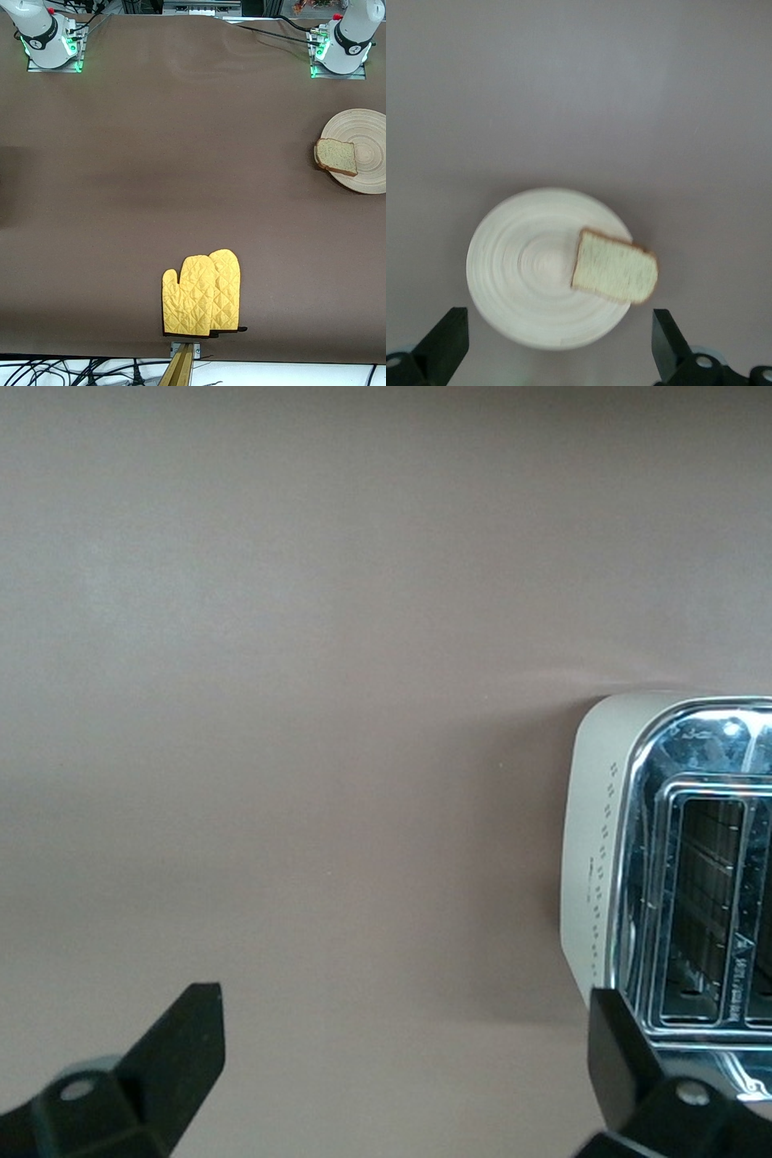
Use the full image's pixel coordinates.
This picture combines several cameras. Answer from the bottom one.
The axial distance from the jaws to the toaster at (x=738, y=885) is 19.2 cm.
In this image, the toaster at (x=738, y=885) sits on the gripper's right.
